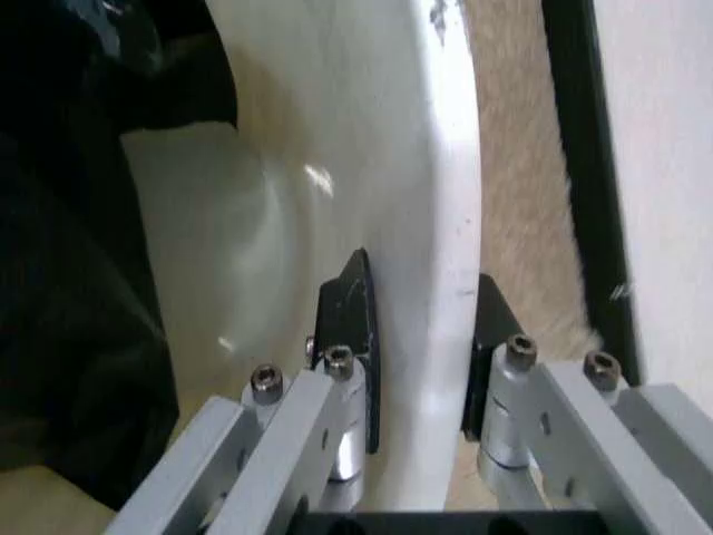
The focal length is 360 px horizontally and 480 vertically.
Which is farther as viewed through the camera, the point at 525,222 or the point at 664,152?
the point at 525,222

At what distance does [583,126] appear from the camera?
35.9 cm

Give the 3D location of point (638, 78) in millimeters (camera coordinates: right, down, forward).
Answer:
(249, -126, 311)

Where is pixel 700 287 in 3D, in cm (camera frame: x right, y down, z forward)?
(27.7, 0.9, 28.5)

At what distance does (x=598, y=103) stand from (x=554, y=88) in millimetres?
41

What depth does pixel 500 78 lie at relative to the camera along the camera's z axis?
1.146ft

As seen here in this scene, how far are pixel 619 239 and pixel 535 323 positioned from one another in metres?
0.10

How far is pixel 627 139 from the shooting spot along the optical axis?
12.87 inches

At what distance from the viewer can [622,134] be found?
1.088ft

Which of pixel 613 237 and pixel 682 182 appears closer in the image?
pixel 682 182

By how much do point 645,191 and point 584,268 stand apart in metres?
0.08

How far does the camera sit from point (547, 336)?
38.4cm

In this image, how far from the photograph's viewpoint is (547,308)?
1.250ft

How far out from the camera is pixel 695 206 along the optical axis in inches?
11.11

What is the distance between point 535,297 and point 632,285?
84mm

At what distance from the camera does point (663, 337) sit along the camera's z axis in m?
0.32

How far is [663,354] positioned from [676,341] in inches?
0.61

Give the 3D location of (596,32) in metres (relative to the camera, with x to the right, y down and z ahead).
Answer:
(0.230, -0.169, 0.338)

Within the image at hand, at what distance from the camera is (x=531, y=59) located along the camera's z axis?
0.35 meters

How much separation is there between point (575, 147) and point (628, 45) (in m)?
0.08

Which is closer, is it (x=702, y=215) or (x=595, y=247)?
(x=702, y=215)
